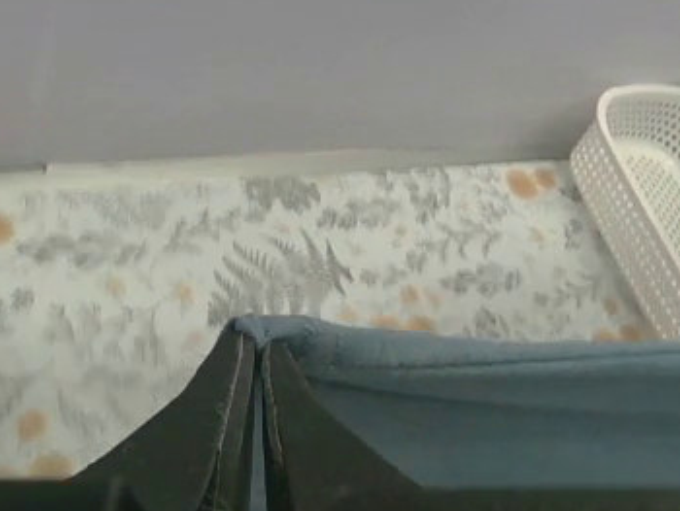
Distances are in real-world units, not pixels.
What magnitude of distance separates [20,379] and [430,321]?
1.233 feet

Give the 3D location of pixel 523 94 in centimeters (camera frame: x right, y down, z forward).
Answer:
(19.2, -17.1, 83.1)

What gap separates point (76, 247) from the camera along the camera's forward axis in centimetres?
61.1

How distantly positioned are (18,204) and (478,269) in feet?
1.477

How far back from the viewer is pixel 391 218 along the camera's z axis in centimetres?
77.8

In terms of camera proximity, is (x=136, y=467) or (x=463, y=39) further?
(x=463, y=39)

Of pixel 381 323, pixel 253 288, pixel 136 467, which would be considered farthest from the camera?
pixel 381 323

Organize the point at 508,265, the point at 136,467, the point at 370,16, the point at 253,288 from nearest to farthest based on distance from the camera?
1. the point at 136,467
2. the point at 370,16
3. the point at 253,288
4. the point at 508,265

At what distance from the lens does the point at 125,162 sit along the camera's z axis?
67.7cm

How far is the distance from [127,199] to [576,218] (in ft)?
1.687

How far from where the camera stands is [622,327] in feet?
2.768

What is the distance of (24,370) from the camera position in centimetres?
54.4

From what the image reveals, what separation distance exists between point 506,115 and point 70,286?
51.2cm

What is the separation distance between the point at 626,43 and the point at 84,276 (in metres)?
0.594

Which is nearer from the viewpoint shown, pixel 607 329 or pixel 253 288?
pixel 253 288

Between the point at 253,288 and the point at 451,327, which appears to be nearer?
the point at 253,288

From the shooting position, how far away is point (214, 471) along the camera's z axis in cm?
8.1

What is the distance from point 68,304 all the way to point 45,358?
49 mm

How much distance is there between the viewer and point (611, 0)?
0.731 m

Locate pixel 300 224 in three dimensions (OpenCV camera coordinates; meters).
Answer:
(-0.039, -0.029, 0.726)

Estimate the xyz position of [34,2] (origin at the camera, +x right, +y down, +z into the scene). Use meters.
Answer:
(-0.201, -0.167, 0.484)

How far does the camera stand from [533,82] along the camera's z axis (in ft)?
2.678

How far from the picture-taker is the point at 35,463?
20.34 inches
